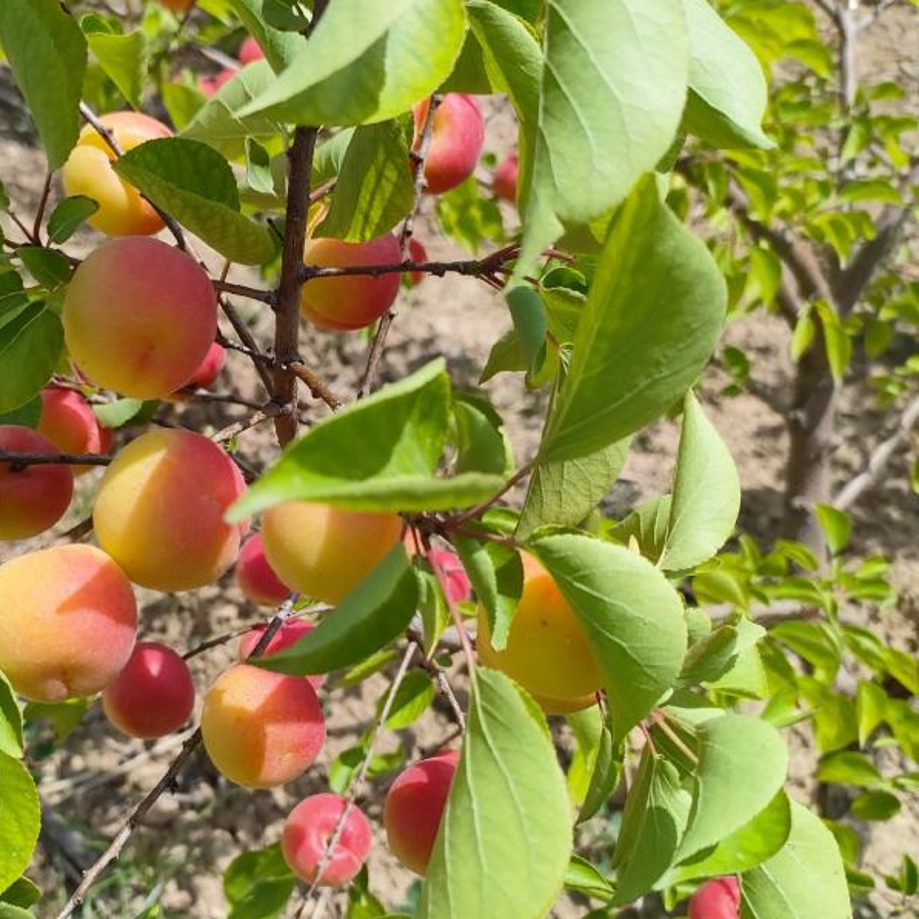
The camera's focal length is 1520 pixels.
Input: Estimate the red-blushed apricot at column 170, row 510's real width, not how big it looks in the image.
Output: approximately 3.5 centimetres
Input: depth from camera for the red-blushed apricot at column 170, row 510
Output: approximately 32.0 centimetres
